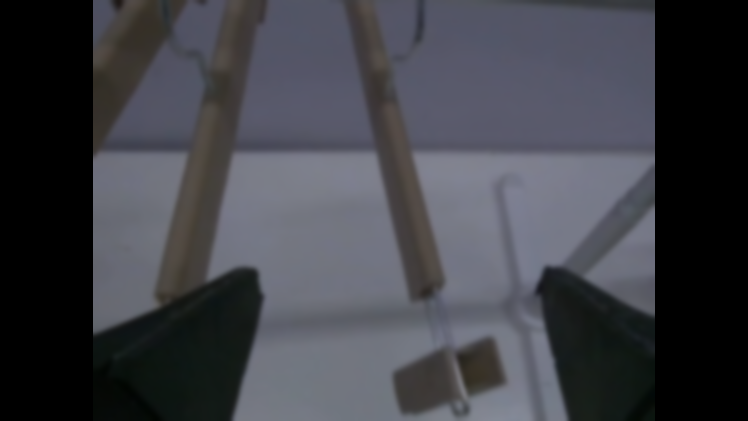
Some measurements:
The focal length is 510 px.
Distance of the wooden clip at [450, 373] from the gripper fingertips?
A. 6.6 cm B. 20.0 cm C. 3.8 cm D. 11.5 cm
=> A. 6.6 cm
